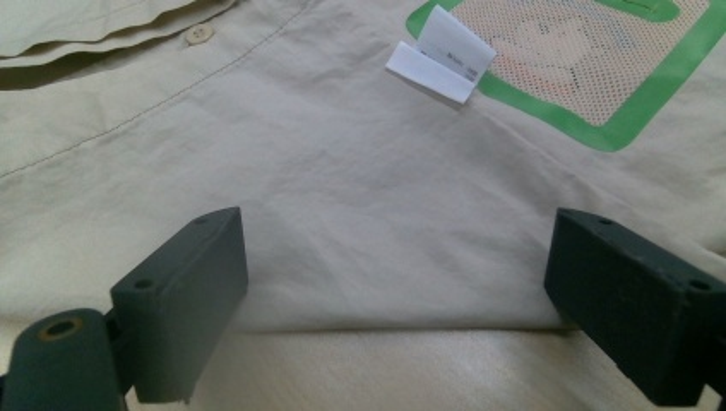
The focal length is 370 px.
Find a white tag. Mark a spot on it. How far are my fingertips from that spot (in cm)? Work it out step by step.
Where the fingertips would meet: pixel (391, 226), depth ≈ 11.2 cm
White tag: pixel (454, 57), depth ≈ 12.0 cm
Forward = object depth − fingertip depth = 12.0 − 11.2 = 0.8 cm
Right of the fingertips ≈ 2.1 cm
Down from the fingertips ≈ -5.4 cm
Distance = √(forward² + right² + down²) = √(0.8² + 2.1² + (-5.4)²) = 5.8 cm
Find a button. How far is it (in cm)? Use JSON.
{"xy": [201, 33], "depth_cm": 14.5}
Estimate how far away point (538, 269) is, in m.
0.088
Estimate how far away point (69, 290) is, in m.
0.086
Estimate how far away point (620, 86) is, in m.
0.128
